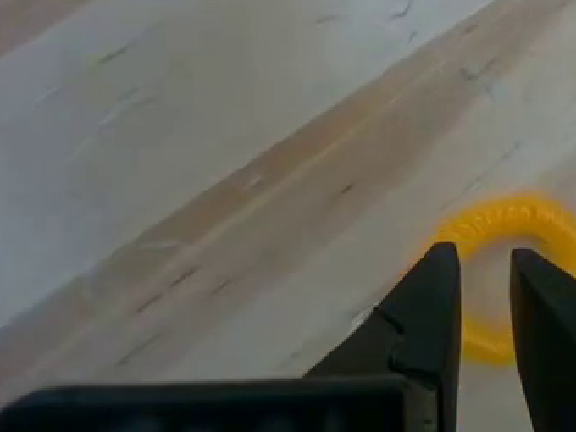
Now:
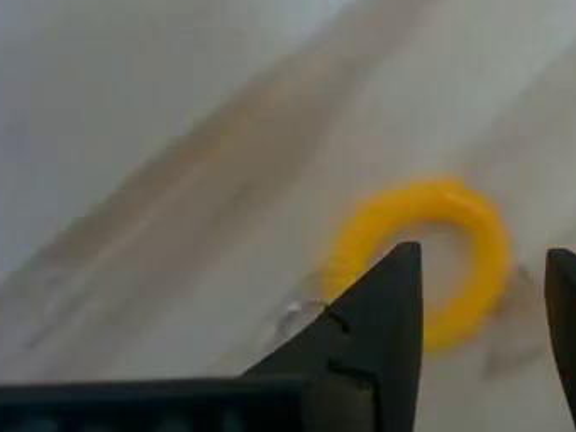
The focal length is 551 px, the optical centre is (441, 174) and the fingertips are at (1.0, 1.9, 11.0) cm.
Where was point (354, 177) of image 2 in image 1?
[452, 187]
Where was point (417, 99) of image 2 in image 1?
[523, 115]
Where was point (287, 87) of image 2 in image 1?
[397, 97]
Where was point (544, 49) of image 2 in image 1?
out of view
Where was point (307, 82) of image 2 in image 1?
[417, 93]
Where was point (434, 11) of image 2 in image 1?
[552, 31]
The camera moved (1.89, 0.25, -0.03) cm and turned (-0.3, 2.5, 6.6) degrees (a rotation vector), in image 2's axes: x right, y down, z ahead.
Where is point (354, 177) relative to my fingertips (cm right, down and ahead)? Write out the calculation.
Match in image 1: (452, 187)
Lens distortion: small
Corrected for the turn = (452, 187) rotated by (0.3, -2.5, -6.6) degrees = (429, 184)
Parallax in x = 429 - 354 = 75 px
Pixels from centre = 429 - 441 = -12 px
Depth = (focal length * move right - pixels from centre * move ahead) / parallax = (551 * 1.89 - (-12) * (-0.03)) / 75 = (1041.39 - 0.36) / 75 = 1041.03 / 75 = 13.9 cm
Right of the camera = (x - centre x) * depth / focal length = (354 - 441) * 13.9 / 551 = -2.2 cm
Down from the camera = (y - centre y) * depth / focal length = (177 - 174) * 13.9 / 551 = 0.1 cm
Offset = (right, down, depth) - fingertips = (-2.2, 0.1, 13.9) - (1.0, 1.9, 11.0) = (-3.2, -1.8, 2.9) cm
Would closing now pinch that exact spot? no
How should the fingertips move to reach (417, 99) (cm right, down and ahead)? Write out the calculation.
Match in image 1: (523, 115)
Lens distortion: small
Corrected for the turn = (523, 115) rotated by (0.3, -2.5, -6.6) degrees = (491, 105)
Parallax in x = 491 - 417 = 74 px
Pixels from centre = 491 - 441 = 50 px
Depth = (focal length * move right - pixels from centre * move ahead) / parallax = (551 * 1.89 - 50 * (-0.03)) / 74 = (1041.39 - (-1.5)) / 74 = 1042.89 / 74 = 14.1 cm
Right of the camera = (x - centre x) * depth / focal length = (417 - 441) * 14.1 / 551 = -0.6 cm
Down from the camera = (y - centre y) * depth / focal length = (99 - 174) * 14.1 / 551 = -1.9 cm
Offset = (right, down, depth) - fingertips = (-0.6, -1.9, 14.1) - (1.0, 1.9, 11.0) = (-1.6, -3.8, 3.1) cm
Would closing now pinch that exact spot? no
